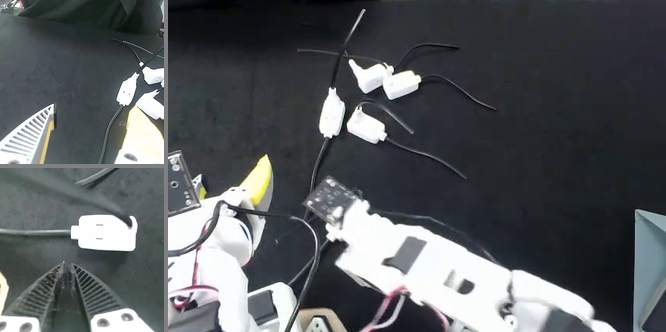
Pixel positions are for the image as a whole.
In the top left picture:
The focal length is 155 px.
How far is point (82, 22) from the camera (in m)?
0.45
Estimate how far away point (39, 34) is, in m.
0.43
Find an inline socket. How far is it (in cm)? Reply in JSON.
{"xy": [126, 93], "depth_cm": 30.7}
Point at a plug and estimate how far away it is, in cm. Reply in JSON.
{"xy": [151, 106], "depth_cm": 29.7}
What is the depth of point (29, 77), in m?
0.35
